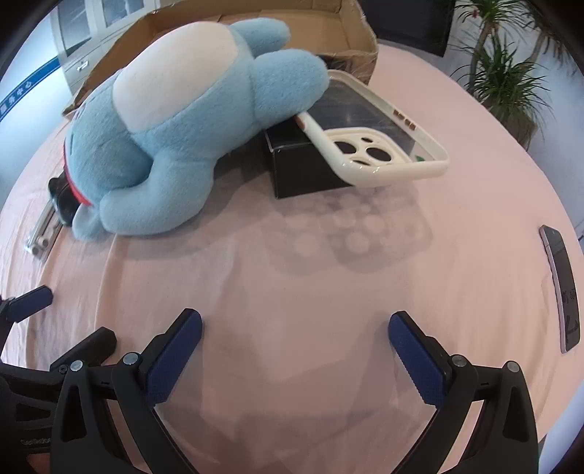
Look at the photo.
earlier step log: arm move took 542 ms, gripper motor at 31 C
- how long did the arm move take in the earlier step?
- The arm move took 542 ms.
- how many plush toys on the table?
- Just one.
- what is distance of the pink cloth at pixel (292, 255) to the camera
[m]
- The pink cloth at pixel (292, 255) has a depth from the camera of 0.146 m.
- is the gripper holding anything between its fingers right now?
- No, there's nothing between the fingers.
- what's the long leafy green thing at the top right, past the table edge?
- A plant.
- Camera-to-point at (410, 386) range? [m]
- The depth of the point at (410, 386) is 0.103 m.
